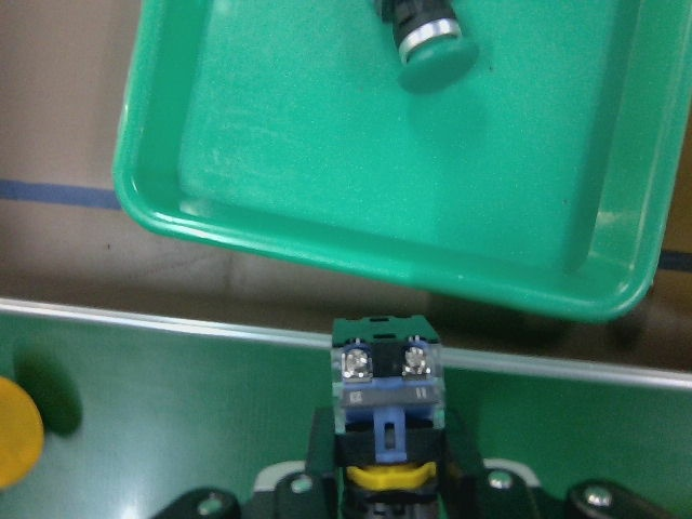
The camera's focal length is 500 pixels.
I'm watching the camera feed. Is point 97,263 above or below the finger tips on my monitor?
Point 97,263 appears above the finger tips in the photo.
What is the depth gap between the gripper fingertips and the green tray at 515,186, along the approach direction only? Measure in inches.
Roughly 3.9 inches ahead of the tips.
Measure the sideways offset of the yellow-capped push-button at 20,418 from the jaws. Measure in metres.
Around 0.133 metres left.
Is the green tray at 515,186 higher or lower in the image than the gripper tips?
In the image, the green tray at 515,186 appears higher than the gripper tips.
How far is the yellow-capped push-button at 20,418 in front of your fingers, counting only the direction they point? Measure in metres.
Still 0.024 metres.
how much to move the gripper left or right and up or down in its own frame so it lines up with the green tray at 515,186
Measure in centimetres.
The gripper should go 7.0 centimetres right and 8.3 centimetres up.
